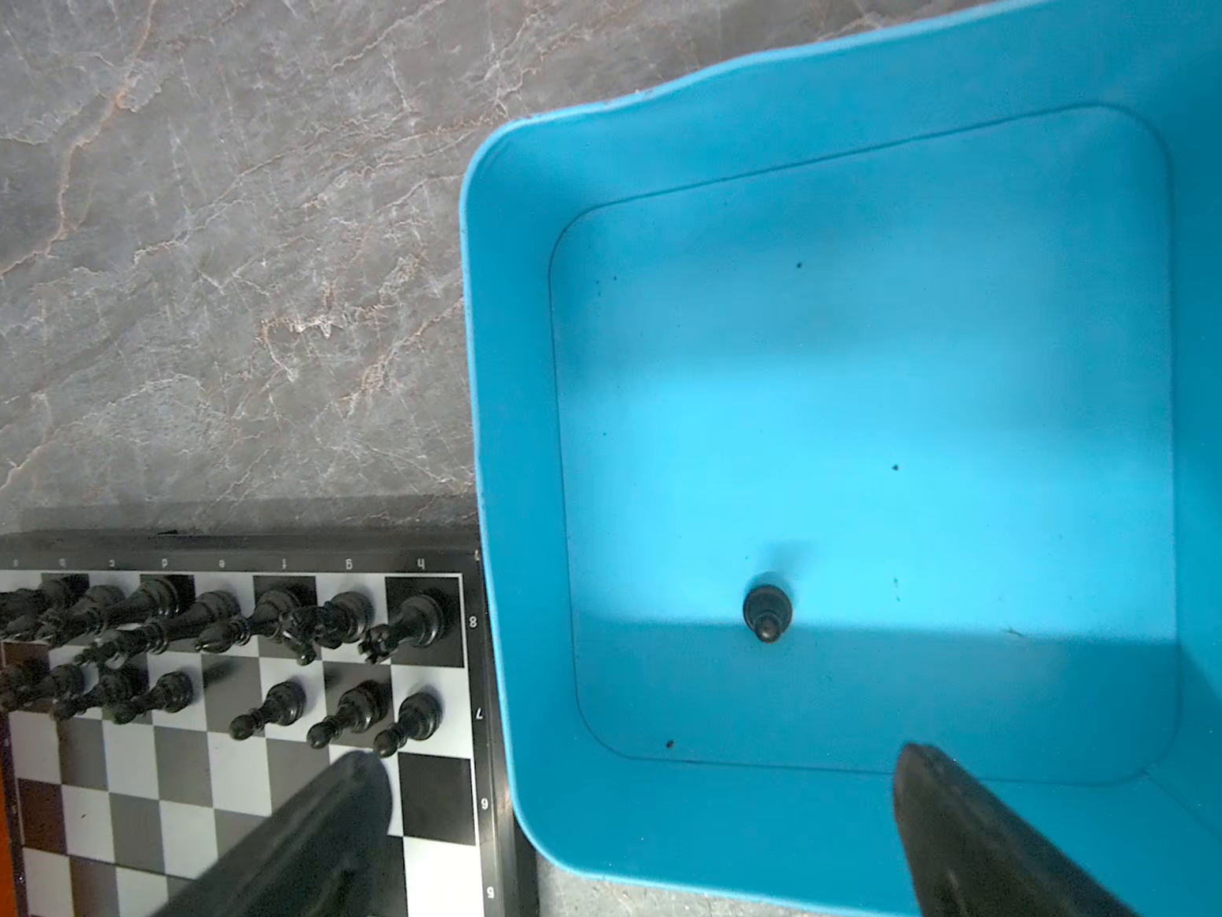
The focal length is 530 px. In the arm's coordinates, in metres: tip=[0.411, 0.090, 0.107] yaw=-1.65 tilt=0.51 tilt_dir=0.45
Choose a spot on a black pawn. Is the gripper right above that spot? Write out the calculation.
Black pawn: pixel (284, 703)
Spot straight below the gripper: (708, 620)
Error right in the image ≈ -0.163 m
Error up in the image ≈ -0.036 m
Image right, in the arm's axes = (cos(yaw), sin(yaw)) = (cos(-1.65), sin(-1.65)) = (-0.079, -0.997)
Image up, in the arm's axes = (-sin(yaw), cos(yaw)) = (0.997, -0.079)
Move = error right × image right + error up × image up = -0.163 × (-0.079, -0.997) + (-0.036) × (0.997, -0.079) = (-0.023, 0.165) m
Goal = tip + move = (0.411, 0.090) + (-0.023, 0.165) = (0.388, 0.255) m
Length of the move = √((-0.023)² + 0.165²) = 0.167 m
Lined up (within 0.02 m)? 0.167 ≥ 0.02, so no
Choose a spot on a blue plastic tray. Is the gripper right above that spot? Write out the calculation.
Blue plastic tray: pixel (937, 314)
Spot straight below the gripper: (708, 620)
Error right in the image ≈ 0.070 m
Error up in the image ≈ 0.093 m
Image right, in the arm's axes = (cos(yaw), sin(yaw)) = (cos(-1.65), sin(-1.65)) = (-0.079, -0.997)
Image up, in the arm's axes = (-sin(yaw), cos(yaw)) = (0.997, -0.079)
Move = error right × image right + error up × image up = 0.070 × (-0.079, -0.997) + 0.093 × (0.997, -0.079) = (0.087, -0.077) m
Goal = tip + move = (0.411, 0.090) + (0.087, -0.077) = (0.498, 0.013) m
Length of the move = √(0.087² + (-0.077)²) = 0.116 m
Lined up (within 0.02 m)? 0.116 ≥ 0.02, so no
